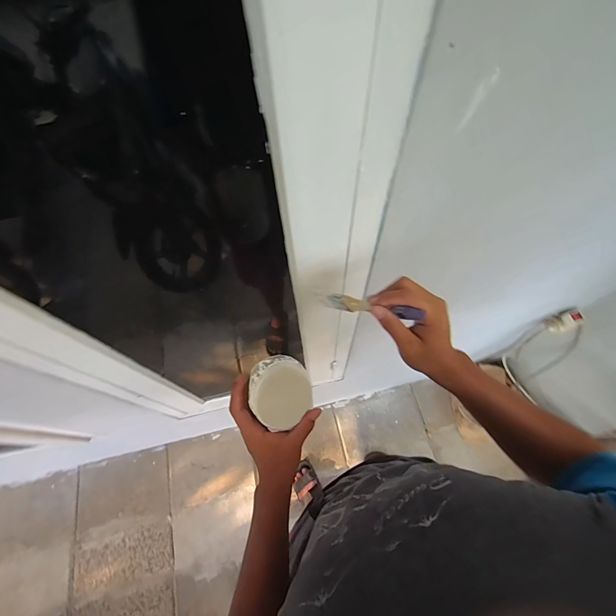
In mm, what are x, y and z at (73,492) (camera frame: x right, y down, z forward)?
(-1096, 862, 1543)

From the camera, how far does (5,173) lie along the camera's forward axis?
196.6cm

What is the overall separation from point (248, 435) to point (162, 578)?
144.9cm

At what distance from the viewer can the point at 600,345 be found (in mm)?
1074

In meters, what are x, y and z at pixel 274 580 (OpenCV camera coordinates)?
(-0.043, 0.347, 0.421)

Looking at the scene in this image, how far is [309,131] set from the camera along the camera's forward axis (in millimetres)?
299

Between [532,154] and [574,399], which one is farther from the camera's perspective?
[574,399]

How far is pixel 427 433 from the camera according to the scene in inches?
61.79

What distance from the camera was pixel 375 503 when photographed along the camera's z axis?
342 mm

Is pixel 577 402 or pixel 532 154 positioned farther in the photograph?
pixel 577 402

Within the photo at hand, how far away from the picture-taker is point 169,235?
5.609ft

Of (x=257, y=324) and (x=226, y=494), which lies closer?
(x=226, y=494)

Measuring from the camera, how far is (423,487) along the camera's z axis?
12.58 inches

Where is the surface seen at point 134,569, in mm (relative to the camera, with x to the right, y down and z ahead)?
(-735, 1109, 1400)

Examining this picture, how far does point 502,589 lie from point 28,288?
95.29 inches

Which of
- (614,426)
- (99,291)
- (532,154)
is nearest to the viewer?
(532,154)

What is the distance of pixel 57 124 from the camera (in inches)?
50.73

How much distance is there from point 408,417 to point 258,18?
1.647 meters

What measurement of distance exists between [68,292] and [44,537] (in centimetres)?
134.4

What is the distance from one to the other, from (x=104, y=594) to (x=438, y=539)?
1.764m

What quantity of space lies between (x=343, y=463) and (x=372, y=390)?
372 mm

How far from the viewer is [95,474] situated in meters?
1.567

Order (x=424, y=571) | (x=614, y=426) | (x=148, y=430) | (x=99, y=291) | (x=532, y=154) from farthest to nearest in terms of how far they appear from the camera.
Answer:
1. (x=99, y=291)
2. (x=148, y=430)
3. (x=614, y=426)
4. (x=532, y=154)
5. (x=424, y=571)
